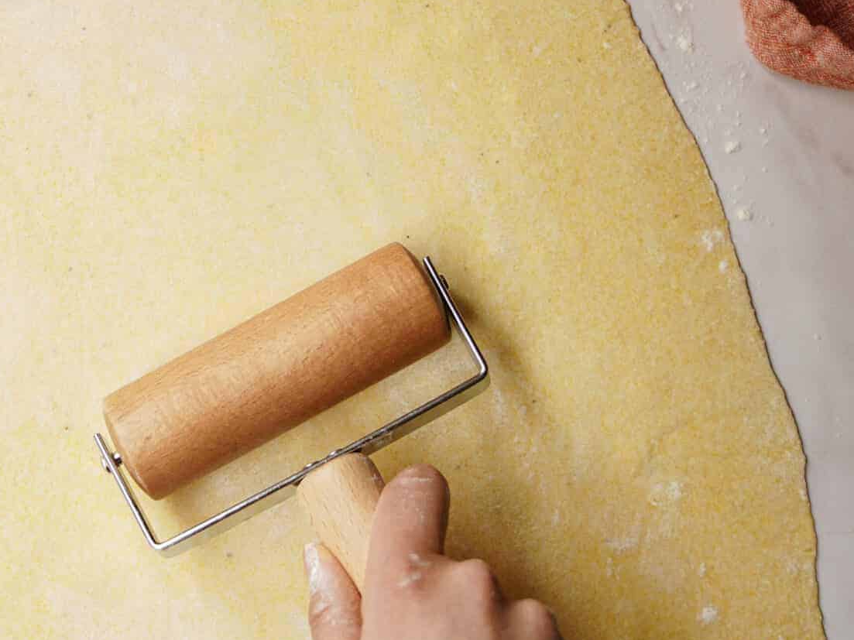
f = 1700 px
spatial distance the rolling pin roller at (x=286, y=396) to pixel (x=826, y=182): 21.5 cm
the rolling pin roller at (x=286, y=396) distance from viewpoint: 51.6 cm
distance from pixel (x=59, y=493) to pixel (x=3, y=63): 14.4 cm
